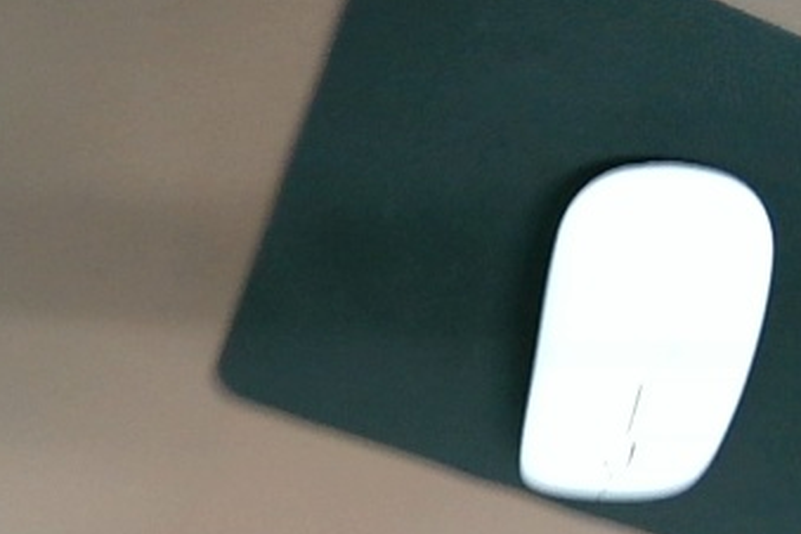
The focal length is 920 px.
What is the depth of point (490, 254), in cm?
25.9
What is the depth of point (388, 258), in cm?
26.2
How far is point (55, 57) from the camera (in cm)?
23.6
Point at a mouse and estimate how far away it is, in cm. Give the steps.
Pixel: (658, 275)
Edges: (542, 315), (755, 354)
Size in the image = sqrt((755 - 542)**2 + (354 - 315)**2) = 217 px
True size ~ 6.0 cm
Distance from the camera = focal length * true size / size in the image = 920 * 6.0 / 217 = 25.4 cm
